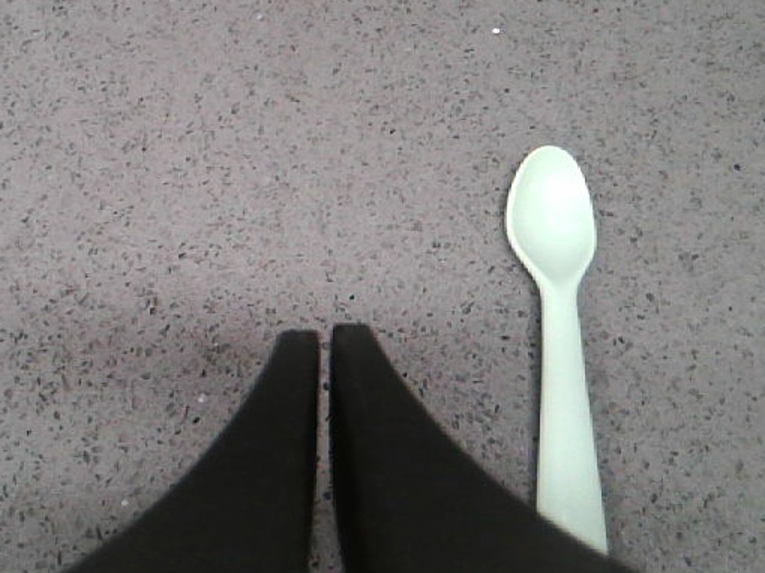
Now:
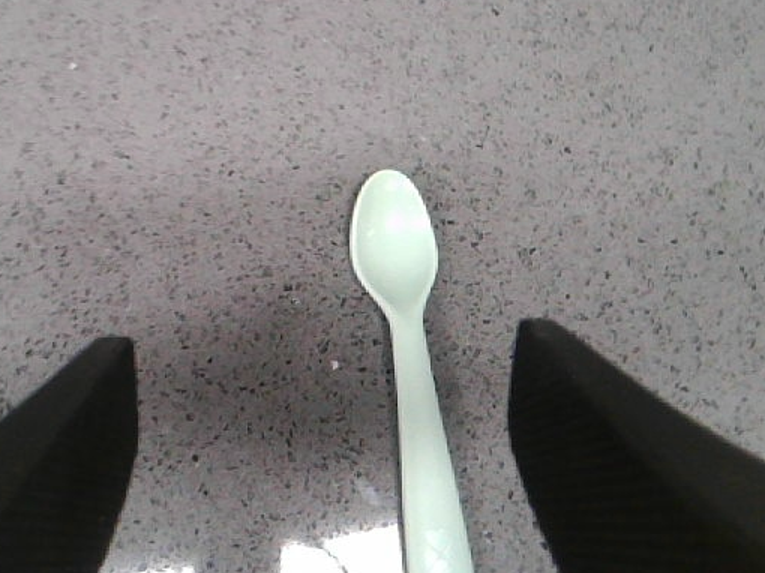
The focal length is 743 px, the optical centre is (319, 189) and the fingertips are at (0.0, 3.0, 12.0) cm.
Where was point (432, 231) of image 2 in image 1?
[592, 214]
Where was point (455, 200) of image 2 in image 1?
[616, 194]
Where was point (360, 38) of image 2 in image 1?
[531, 33]
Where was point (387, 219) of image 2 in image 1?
[547, 191]
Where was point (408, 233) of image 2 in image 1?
[568, 208]
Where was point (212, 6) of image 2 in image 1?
out of view
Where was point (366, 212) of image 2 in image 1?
[527, 182]
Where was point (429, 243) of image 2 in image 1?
[589, 223]
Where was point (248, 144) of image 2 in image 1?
[411, 108]
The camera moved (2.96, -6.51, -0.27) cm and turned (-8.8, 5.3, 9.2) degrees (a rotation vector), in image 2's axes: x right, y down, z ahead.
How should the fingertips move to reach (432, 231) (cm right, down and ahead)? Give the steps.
In image 1: (592, 214)
Lens distortion: small
Without the rotation = (592, 214) rotated by (8.8, -5.3, -9.2) degrees = (510, 63)
Parallax in y = 63 − 231 = -168 px
Pixels from centre = 63 − 189 = -126 px
Depth = (focal length × move down − pixels from centre × move ahead) ÷ parallax = (743 × (-6.51) − (-126) × (-0.27)) ÷ (-168) = (-4836.93 − 34.02) ÷ (-168) = -4870.95 ÷ (-168) = 29.0 cm
Right of the camera = (x − centre x) × depth ÷ focal length = (432 − 319) × 29.0 ÷ 743 = 4.4 cm
Down from the camera = (y − centre y) × depth ÷ focal length = (231 − 189) × 29.0 ÷ 743 = 1.6 cm
Offset = (right, down, depth) − fingertips = (4.4, 1.6, 29.0) − (0.0, 3.0, 12.0) = (4.4, -1.4, 17.0) cm
Between the fingers? no
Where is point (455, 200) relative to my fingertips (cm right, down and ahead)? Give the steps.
In image 1: (616, 194)
Lens distortion: small
Without the rotation = (616, 194) rotated by (8.8, -5.3, -9.2) degrees = (531, 40)
Parallax in y = 40 − 200 = -160 px
Pixels from centre = 40 − 189 = -149 px
Depth = (focal length × move down − pixels from centre × move ahead) ÷ parallax = (743 × (-6.51) − (-149) × (-0.27)) ÷ (-160) = (-4836.93 − 40.23) ÷ (-160) = -4877.16 ÷ (-160) = 30.5 cm
Right of the camera = (x − centre x) × depth ÷ focal length = (455 − 319) × 30.5 ÷ 743 = 5.6 cm
Down from the camera = (y − centre y) × depth ÷ focal length = (200 − 189) × 30.5 ÷ 743 = 0.5 cm
Offset = (right, down, depth) − fingertips = (5.6, 0.5, 30.5) − (0.0, 3.0, 12.0) = (5.6, -2.5, 18.5) cm
Between the fingers? no
